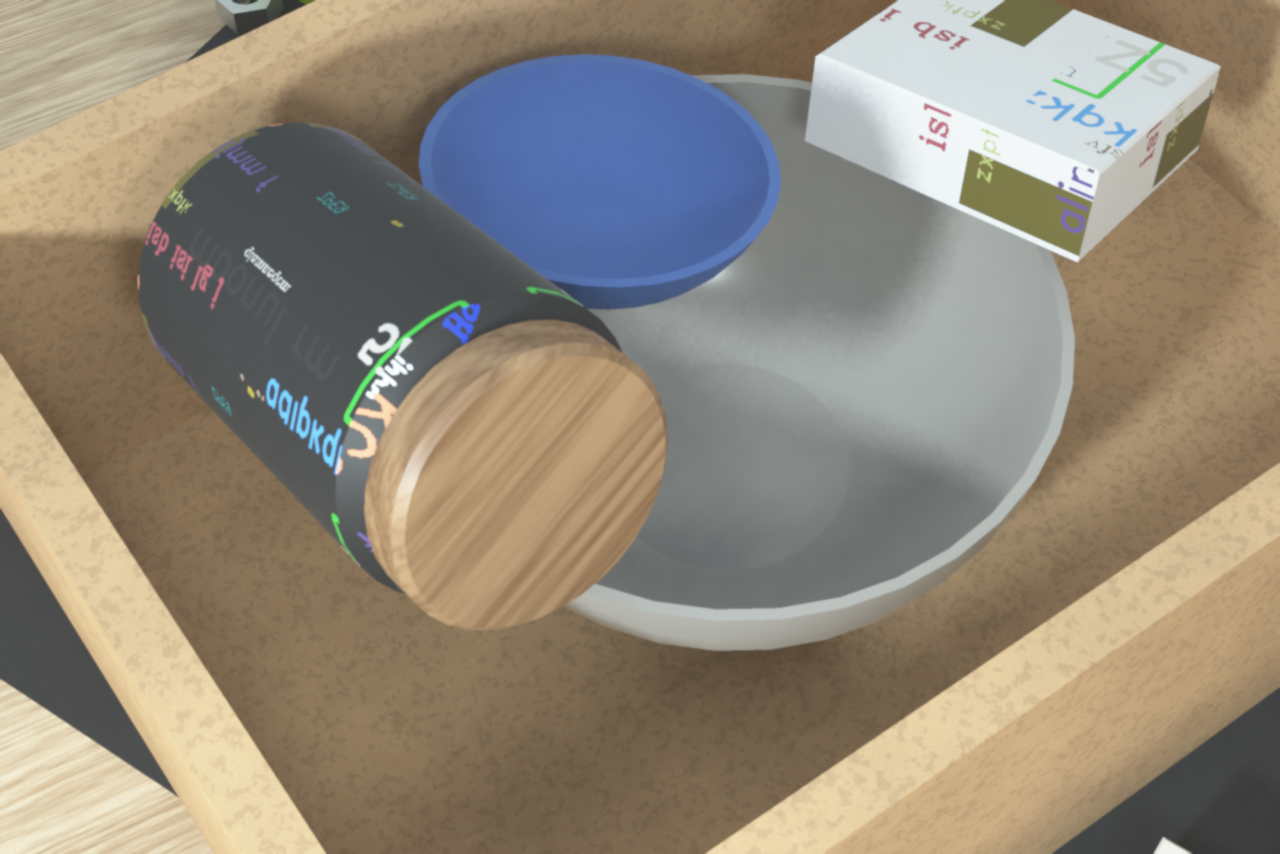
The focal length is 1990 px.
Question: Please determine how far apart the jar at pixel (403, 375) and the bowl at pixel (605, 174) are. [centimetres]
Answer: Approx. 17.2 centimeters.

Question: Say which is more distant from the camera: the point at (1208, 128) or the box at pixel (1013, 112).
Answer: The point at (1208, 128).

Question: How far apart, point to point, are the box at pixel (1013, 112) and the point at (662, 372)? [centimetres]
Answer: Approx. 13.6 centimeters.

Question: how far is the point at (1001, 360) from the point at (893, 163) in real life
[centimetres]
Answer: Approx. 6.4 centimeters.

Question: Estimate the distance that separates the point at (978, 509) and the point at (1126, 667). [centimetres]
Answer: Approx. 10.4 centimeters.

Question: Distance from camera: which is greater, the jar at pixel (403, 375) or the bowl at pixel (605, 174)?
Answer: The bowl.

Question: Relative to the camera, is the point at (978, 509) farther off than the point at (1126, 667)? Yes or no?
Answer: Yes.

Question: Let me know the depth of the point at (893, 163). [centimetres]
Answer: Approx. 52.4 centimeters.

